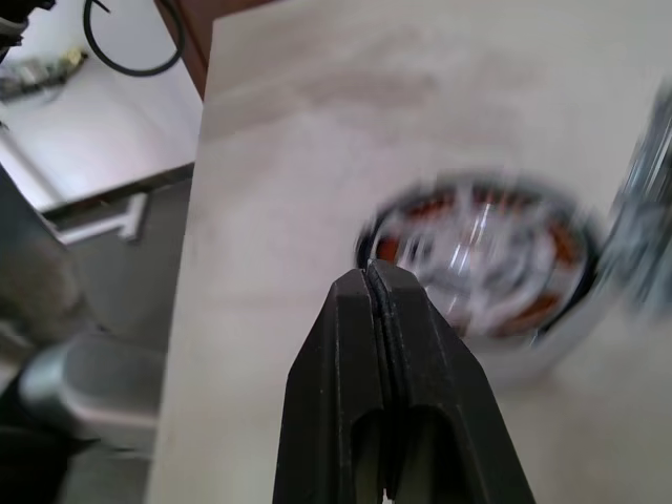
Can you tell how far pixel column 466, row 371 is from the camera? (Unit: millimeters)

64

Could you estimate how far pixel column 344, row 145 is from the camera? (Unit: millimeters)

291

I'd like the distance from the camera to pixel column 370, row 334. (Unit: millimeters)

68

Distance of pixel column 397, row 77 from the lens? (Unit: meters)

0.337

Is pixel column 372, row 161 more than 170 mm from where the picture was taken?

yes

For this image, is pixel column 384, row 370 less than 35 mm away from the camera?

no

